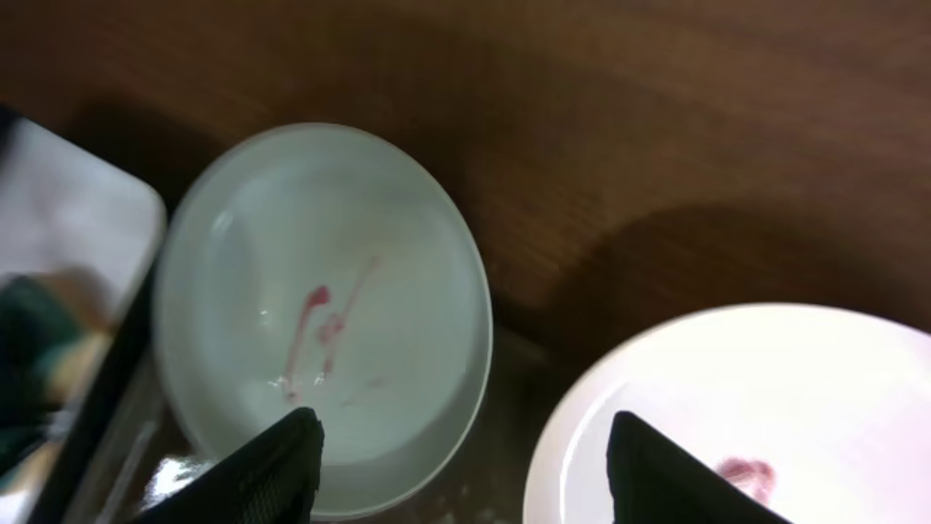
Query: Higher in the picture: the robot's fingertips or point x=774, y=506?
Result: The robot's fingertips
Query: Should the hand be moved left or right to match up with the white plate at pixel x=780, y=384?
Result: Right
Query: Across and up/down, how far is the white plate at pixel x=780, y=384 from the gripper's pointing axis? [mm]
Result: Right by 127 millimetres and down by 52 millimetres
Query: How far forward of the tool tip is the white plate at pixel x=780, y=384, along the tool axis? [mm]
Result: Roughly 79 millimetres
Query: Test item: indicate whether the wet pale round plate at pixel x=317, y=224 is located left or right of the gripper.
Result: Left
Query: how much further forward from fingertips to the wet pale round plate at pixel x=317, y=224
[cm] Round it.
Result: Roughly 16 centimetres
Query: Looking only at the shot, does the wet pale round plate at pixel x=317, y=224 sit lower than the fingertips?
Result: No
